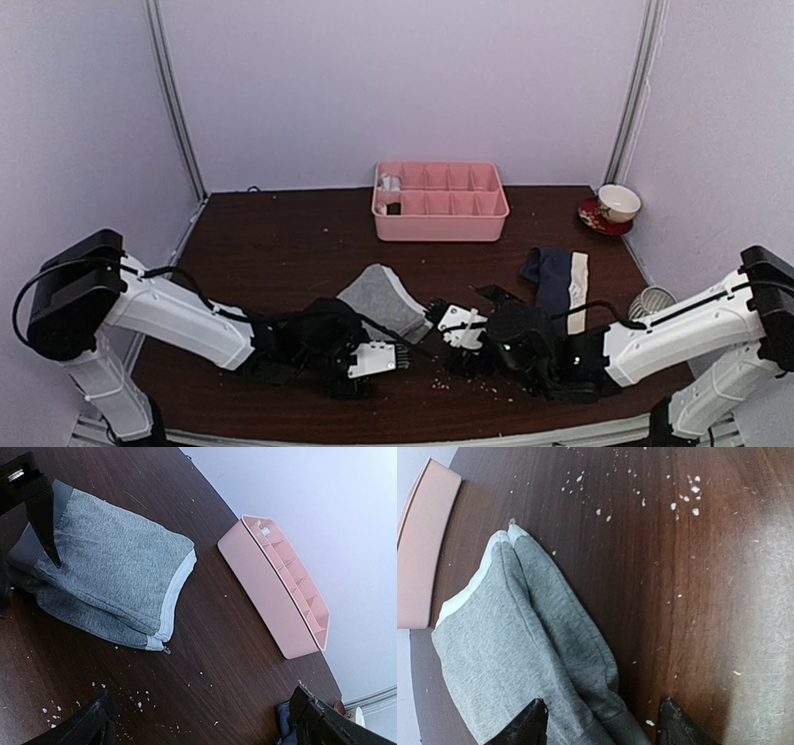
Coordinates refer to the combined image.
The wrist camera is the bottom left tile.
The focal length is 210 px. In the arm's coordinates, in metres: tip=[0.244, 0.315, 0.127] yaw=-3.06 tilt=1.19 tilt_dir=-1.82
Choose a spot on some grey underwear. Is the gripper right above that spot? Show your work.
Grey underwear: pixel (105, 568)
Going straight down, the gripper lands at: (125, 715)
Offset right in the image ≈ -0.057 m
Offset up in the image ≈ 0.143 m
Image right, in the arm's axes = (cos(yaw), sin(yaw)) = (cos(-3.06), sin(-3.06)) = (-0.997, -0.082)
Image up, in the arm's axes = (-sin(yaw), cos(yaw)) = (0.082, -0.997)
Move = offset right × image right + offset up × image up = -0.057 × (-0.997, -0.082) + 0.143 × (0.082, -0.997) = (0.069, -0.138) m
Target = tip + move = (0.244, 0.315) + (0.069, -0.138) = (0.313, 0.177) m
Distance to move = √(0.069² + (-0.138)²) = 0.154 m
Lined up (within 0.02 m)? 0.154 ≥ 0.02, so no
